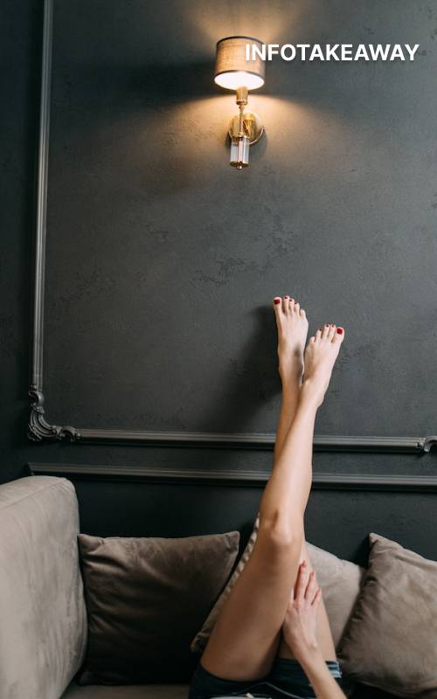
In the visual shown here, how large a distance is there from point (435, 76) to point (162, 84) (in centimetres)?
89

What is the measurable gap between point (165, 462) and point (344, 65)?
141 cm

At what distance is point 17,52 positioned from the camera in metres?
2.51

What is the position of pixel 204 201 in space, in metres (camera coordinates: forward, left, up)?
(2.46, 0.04, 0.49)

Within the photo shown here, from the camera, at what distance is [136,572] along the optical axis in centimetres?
226

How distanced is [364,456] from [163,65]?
1.44 metres

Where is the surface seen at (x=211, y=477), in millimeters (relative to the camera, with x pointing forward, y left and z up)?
(2434, 24, -417)

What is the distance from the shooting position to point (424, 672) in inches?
79.6

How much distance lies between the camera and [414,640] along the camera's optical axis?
6.78ft

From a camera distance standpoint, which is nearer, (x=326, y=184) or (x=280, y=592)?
(x=280, y=592)

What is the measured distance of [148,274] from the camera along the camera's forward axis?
247cm

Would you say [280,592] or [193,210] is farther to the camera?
[193,210]

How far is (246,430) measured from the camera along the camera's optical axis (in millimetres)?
2426

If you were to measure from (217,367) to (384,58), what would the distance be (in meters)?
1.13

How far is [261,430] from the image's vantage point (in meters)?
2.42

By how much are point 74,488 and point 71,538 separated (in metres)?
0.23

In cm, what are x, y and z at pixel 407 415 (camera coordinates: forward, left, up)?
(239, -61, -21)

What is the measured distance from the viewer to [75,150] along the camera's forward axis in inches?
98.0

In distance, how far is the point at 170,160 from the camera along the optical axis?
247 centimetres

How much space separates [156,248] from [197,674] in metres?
1.30
